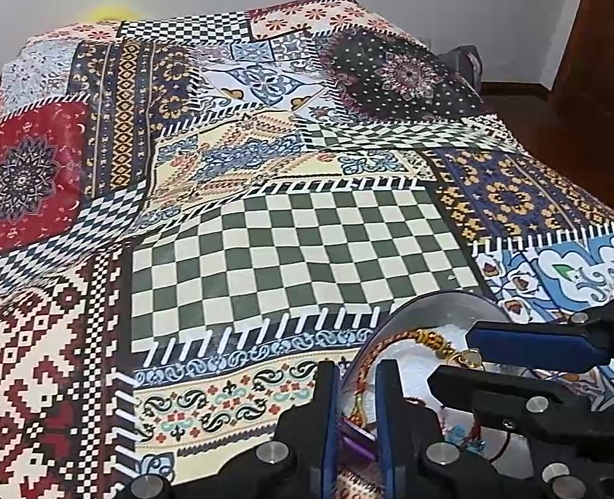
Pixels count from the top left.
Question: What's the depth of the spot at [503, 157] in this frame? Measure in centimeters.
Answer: Maybe 34.9 cm.

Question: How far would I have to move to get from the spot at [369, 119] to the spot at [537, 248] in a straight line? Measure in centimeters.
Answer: Around 33.8 cm, point to point.

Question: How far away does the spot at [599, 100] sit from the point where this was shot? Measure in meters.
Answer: The camera is 1.490 m from the spot at [599, 100].

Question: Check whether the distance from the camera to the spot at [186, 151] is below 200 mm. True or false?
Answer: false

